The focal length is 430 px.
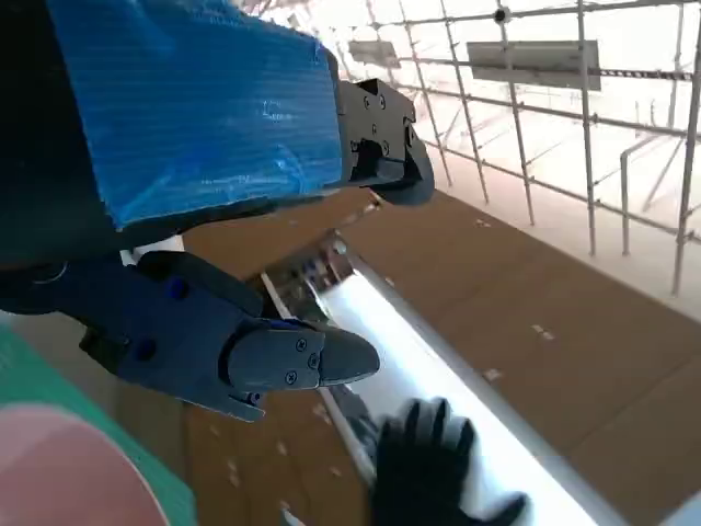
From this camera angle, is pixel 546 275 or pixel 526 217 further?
pixel 526 217

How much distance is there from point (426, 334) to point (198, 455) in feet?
4.588

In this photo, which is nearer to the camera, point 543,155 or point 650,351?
point 650,351

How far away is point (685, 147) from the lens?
2412mm

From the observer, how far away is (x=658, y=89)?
7.808ft

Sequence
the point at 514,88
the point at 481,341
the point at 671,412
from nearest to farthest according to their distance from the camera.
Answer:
the point at 671,412 < the point at 481,341 < the point at 514,88

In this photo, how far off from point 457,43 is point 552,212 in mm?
1553

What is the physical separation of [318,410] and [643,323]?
1.606m

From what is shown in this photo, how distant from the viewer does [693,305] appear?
2331mm

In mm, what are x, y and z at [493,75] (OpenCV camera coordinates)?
(1102, -1456, 3258)

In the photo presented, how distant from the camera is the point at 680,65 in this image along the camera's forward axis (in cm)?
219.5

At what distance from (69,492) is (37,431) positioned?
67 millimetres

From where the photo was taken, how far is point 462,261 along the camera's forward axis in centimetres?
277.4

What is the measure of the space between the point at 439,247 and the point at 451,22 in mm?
1837

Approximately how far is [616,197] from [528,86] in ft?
3.382

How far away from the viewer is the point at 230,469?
2.141m

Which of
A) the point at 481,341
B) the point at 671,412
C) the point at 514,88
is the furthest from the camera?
the point at 514,88

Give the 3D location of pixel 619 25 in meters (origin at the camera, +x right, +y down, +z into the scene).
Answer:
(1.503, -1.334, 2.365)

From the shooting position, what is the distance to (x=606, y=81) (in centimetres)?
260.9

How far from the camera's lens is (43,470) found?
0.278m

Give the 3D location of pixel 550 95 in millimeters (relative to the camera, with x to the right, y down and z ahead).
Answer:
(1439, -1214, 3046)

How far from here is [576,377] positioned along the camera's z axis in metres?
1.879

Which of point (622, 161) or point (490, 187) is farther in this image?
point (490, 187)
